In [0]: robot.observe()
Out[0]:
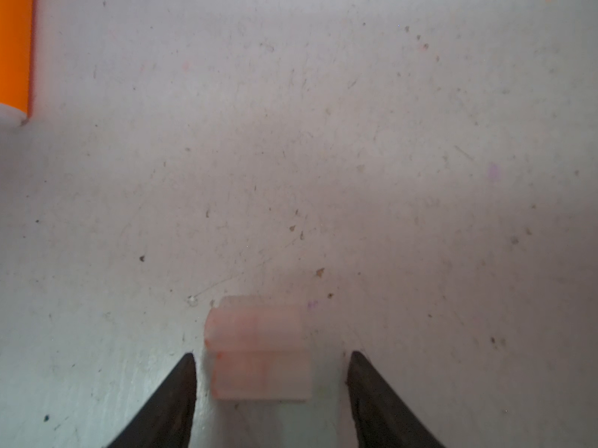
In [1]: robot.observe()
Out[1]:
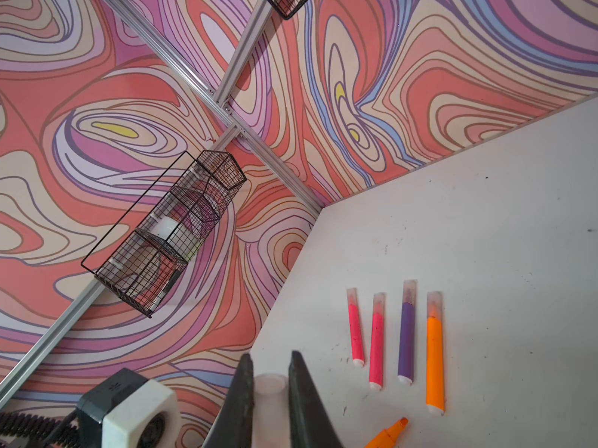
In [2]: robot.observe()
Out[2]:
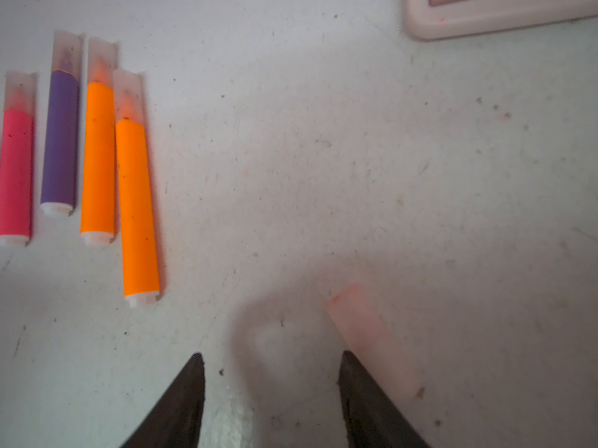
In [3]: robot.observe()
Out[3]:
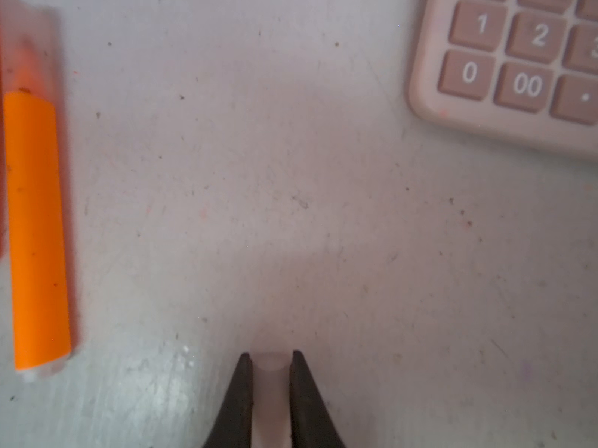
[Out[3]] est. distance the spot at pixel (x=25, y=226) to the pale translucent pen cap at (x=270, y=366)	103 mm.
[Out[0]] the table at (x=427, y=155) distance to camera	112 mm.
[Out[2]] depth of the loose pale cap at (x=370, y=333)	102 mm.
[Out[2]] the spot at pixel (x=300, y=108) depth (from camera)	126 mm.
